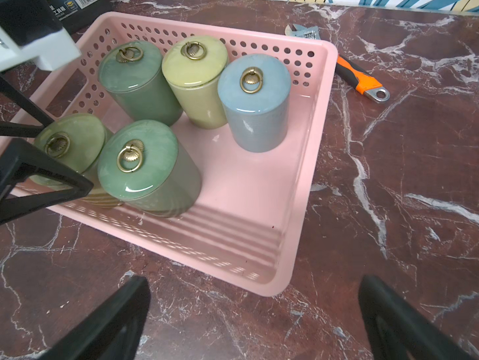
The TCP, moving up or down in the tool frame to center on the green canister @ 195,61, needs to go 68 mm up.
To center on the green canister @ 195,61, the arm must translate left.
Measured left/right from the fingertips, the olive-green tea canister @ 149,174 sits 95 mm left.
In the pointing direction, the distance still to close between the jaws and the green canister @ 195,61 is 206 mm.
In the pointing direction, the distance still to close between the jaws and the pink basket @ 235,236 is 133 mm.
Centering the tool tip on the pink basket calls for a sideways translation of 22 mm left.
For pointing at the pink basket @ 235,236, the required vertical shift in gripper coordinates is down.
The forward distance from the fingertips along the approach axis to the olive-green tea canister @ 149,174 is 112 mm.
